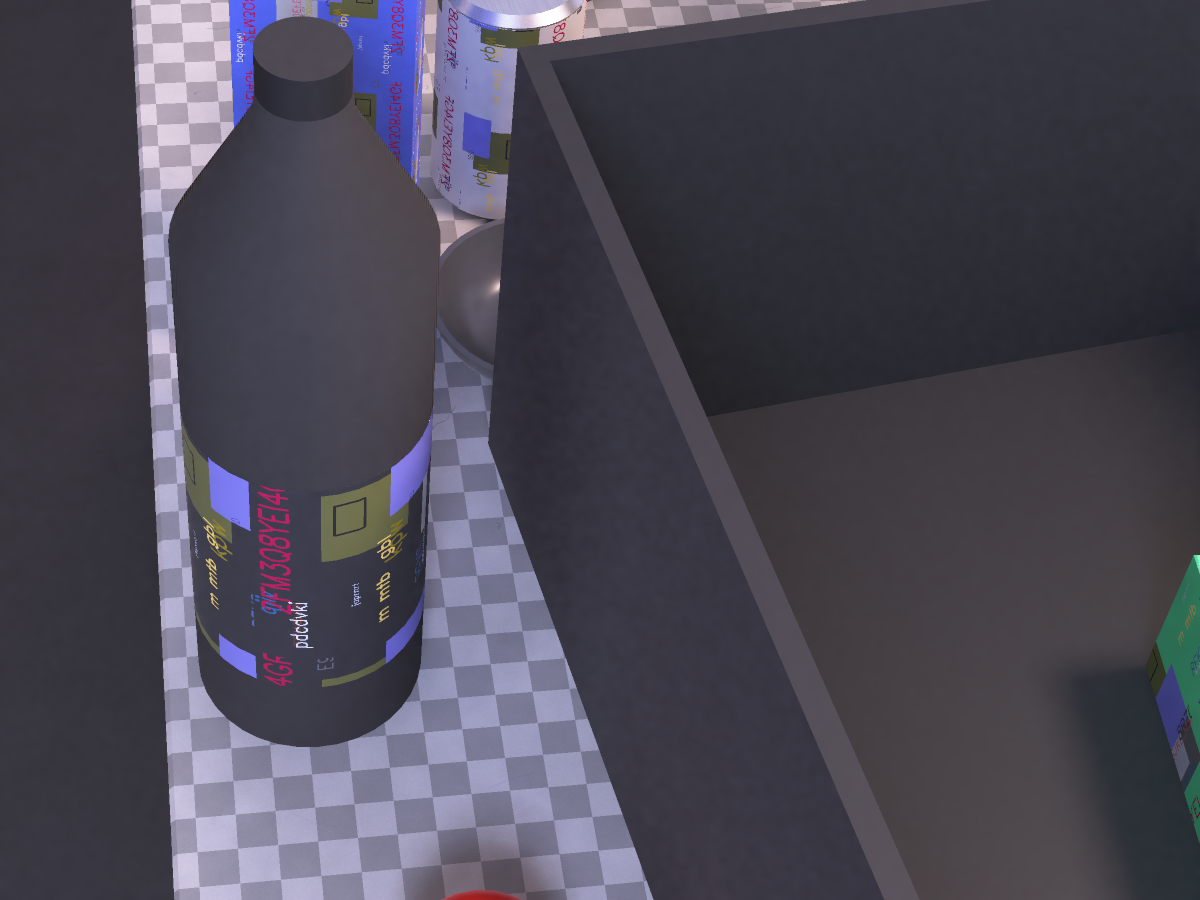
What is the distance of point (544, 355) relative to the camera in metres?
0.92

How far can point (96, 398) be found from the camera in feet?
6.77

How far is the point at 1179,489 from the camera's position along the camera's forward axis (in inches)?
41.39

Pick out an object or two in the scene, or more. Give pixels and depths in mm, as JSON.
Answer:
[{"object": "bottle", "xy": [306, 401], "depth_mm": 779}]

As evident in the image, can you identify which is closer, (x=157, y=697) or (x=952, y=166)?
(x=952, y=166)

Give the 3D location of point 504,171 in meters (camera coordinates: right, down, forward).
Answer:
(-0.044, -0.127, 1.101)

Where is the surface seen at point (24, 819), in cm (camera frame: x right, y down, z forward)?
(-42.8, 27.4, 179.1)

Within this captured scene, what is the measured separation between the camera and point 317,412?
2.572ft

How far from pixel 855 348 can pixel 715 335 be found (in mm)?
72

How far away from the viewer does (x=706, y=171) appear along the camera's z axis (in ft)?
3.08

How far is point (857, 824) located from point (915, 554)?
0.36 m

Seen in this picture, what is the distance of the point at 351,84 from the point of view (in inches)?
28.80

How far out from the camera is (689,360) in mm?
1023

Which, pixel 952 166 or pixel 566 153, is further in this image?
pixel 952 166

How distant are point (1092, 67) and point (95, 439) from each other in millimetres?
1250

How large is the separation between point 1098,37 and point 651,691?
32.0 cm

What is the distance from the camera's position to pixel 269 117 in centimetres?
72.9

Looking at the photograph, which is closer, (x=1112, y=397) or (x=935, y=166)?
(x=935, y=166)
